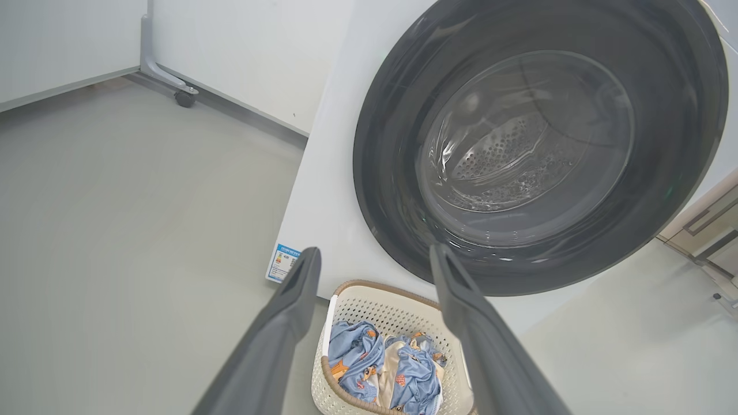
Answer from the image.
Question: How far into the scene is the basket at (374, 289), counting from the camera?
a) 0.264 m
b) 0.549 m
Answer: b) 0.549 m

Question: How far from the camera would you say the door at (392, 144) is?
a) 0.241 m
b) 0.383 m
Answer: b) 0.383 m

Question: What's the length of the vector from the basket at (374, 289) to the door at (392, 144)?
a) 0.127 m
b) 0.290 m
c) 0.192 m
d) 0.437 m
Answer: b) 0.290 m

